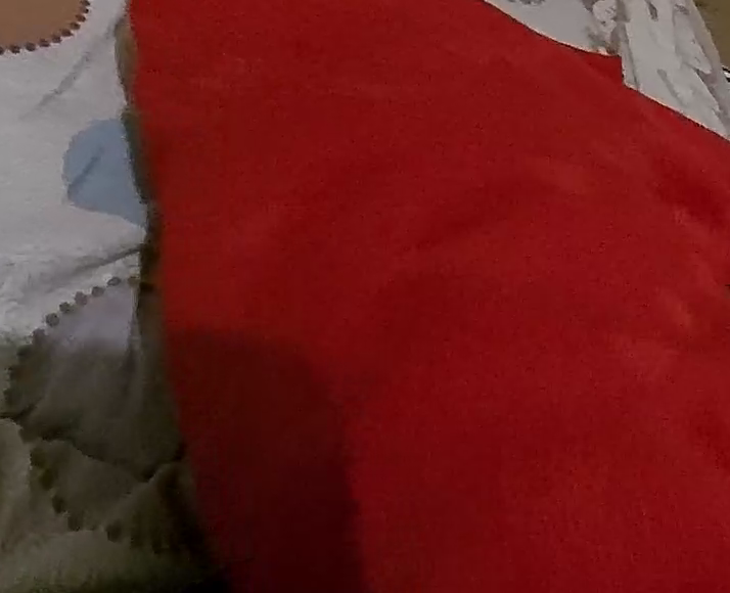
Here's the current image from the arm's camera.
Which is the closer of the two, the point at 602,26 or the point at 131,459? point at 131,459
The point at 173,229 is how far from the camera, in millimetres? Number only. 141
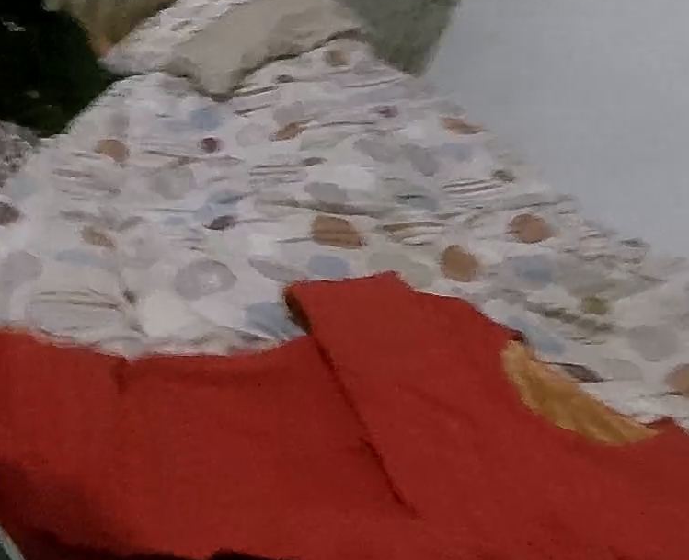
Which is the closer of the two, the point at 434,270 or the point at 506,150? point at 434,270
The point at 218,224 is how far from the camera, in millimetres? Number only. 791
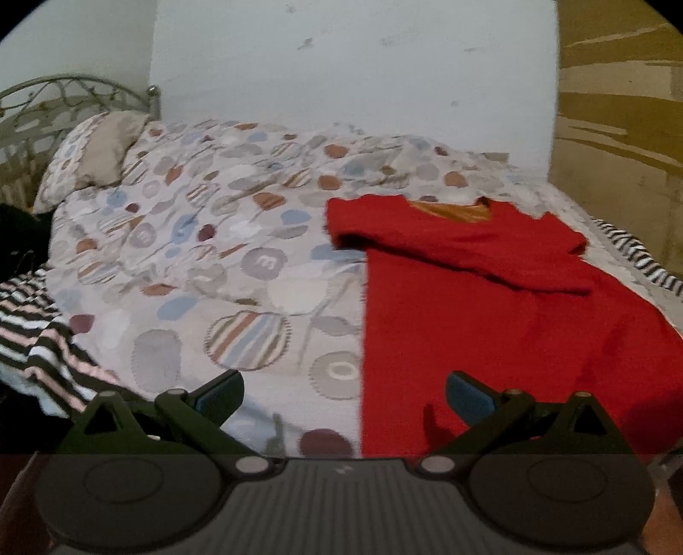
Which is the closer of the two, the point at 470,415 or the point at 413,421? point at 470,415
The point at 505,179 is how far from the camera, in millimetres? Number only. 749
